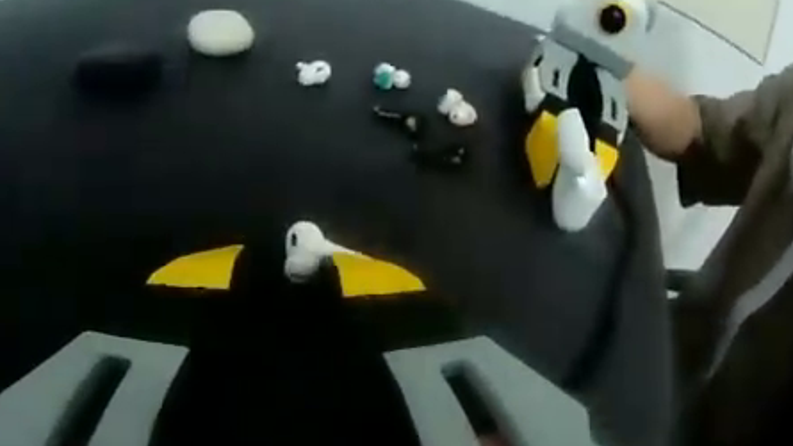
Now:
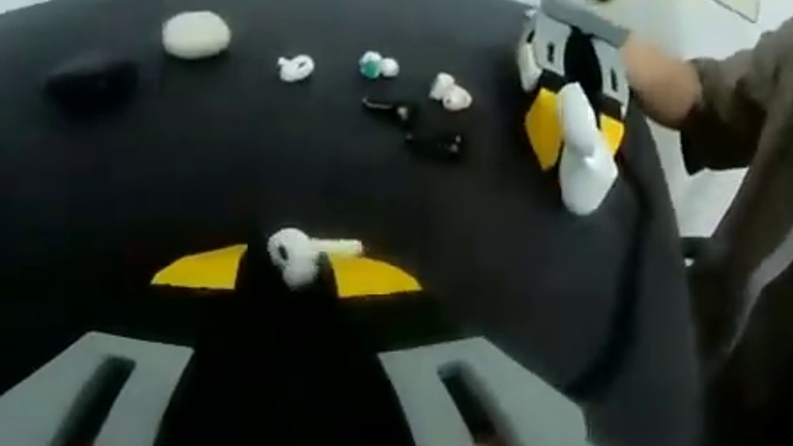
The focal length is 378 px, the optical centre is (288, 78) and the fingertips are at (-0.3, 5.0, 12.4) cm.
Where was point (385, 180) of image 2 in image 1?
[393, 186]
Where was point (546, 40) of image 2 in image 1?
[552, 65]
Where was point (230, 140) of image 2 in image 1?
[250, 135]
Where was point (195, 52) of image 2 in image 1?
[219, 50]
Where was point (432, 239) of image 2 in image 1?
[435, 244]
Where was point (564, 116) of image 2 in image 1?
[560, 138]
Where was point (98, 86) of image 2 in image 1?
[128, 74]
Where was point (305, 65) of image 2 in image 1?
[323, 70]
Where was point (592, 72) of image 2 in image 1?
[594, 99]
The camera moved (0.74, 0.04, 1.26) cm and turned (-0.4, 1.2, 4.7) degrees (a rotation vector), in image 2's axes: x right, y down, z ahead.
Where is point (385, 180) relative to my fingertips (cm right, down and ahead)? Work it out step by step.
Match in image 1: (393, 186)
Lens distortion: small
With the camera's turn undone = (393, 186) rotated by (0.4, -1.2, -4.7) degrees = (393, 174)
Parallax in x = 393 - 385 = 8 px, too small to triangulate
Estimated depth ~ 16.4 cm
Right of the camera ~ 4.4 cm
Down from the camera ~ 4.6 cm
From the fingertips = (right, down, depth) - fingertips = (4.4, 4.6, 16.4) - (-0.3, 5.0, 12.4) = (4.7, -0.4, 4.0) cm
Between the fingers? no
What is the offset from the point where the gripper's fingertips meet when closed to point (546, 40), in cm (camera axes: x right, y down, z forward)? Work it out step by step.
Match in image 1: (552, 65)
Lens distortion: too large to triangulate
Estimated depth ~ 21.4 cm
Right of the camera ~ 17.7 cm
Down from the camera ~ -2.6 cm
From the fingertips = (right, down, depth) - fingertips = (17.7, -2.6, 21.4) - (-0.3, 5.0, 12.4) = (18.0, -7.6, 9.0) cm
Between the fingers? no
